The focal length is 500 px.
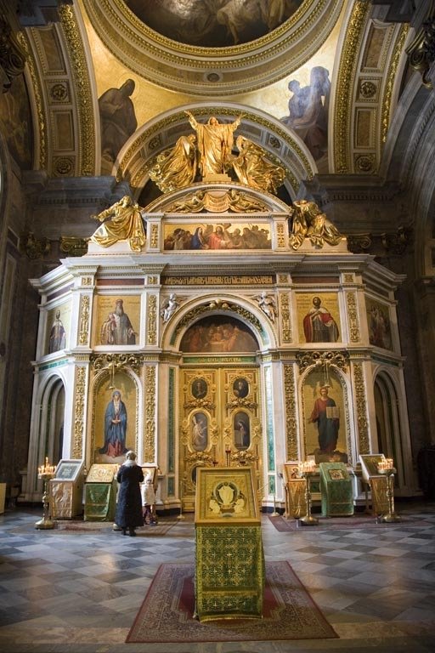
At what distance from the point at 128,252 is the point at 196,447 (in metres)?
5.60

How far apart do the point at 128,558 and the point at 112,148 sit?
14851 mm

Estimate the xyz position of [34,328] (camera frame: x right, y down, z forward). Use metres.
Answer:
(-5.59, 0.06, 15.40)

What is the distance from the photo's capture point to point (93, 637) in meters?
4.41

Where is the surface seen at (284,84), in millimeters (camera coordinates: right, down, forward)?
(2450, -8878, 18531)

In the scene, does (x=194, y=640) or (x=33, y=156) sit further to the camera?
(x=33, y=156)

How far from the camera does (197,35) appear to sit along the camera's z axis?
60.2 ft

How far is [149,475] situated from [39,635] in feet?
24.4

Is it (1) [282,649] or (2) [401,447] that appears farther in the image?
(2) [401,447]

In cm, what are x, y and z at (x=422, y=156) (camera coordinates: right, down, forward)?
(635, -527, 1561)

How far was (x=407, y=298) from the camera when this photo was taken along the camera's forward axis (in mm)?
16172

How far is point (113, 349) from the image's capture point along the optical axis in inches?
520

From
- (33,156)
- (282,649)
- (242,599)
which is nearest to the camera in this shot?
(282,649)

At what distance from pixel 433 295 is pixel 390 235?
7.96 feet

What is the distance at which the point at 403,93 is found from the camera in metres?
15.6

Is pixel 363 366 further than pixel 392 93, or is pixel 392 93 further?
pixel 392 93

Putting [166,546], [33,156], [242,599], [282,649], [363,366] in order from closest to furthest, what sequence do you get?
1. [282,649]
2. [242,599]
3. [166,546]
4. [363,366]
5. [33,156]

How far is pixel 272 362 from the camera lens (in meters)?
13.3

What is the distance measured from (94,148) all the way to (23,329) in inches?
268

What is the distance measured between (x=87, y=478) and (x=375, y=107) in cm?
1501

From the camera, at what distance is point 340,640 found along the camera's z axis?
4332 mm

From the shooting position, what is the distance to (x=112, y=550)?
317 inches

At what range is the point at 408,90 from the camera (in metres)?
15.3
